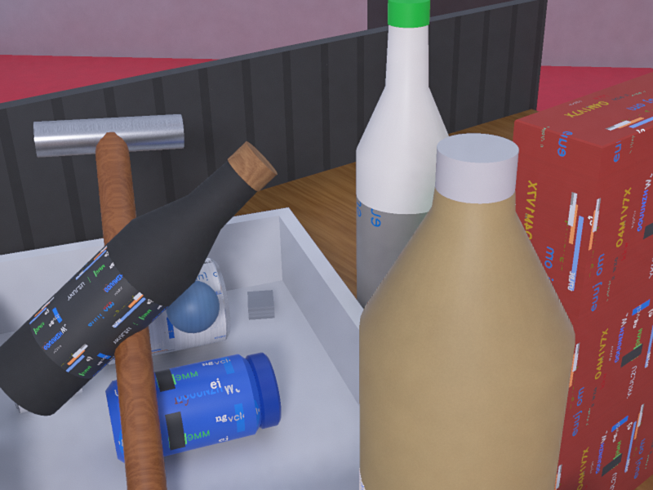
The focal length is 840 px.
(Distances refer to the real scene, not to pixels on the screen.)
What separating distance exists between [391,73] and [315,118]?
449 mm

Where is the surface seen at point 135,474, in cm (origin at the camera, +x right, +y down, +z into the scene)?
(-12.1, 14.6, 53.0)

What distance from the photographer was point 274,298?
80.9 centimetres

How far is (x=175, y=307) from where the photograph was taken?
0.656 metres

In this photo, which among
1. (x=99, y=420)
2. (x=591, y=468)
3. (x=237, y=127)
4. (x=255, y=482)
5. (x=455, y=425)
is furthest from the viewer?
(x=237, y=127)

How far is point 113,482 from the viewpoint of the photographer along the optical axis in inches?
23.34

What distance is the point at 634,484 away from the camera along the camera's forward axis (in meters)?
0.576

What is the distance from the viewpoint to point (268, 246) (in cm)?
81.7

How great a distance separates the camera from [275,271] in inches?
32.77

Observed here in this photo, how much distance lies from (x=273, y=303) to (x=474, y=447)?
493mm

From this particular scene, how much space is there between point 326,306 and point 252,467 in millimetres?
156

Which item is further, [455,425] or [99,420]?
[99,420]

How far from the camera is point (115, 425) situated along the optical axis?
22.69 inches

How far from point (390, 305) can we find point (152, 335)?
402 millimetres

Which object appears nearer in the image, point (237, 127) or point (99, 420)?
point (99, 420)

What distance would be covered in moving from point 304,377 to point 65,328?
21.8 cm

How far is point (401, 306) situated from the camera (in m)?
0.322

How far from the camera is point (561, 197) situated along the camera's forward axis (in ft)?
1.385

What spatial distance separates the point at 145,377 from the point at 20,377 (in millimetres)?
83

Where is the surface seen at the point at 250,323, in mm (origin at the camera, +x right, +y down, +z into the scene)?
(-69, 72, 770)

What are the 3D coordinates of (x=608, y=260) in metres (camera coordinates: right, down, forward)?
(0.147, 0.008, 0.437)

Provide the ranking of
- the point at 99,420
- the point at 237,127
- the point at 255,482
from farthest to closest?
the point at 237,127, the point at 99,420, the point at 255,482

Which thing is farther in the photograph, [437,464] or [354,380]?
[354,380]
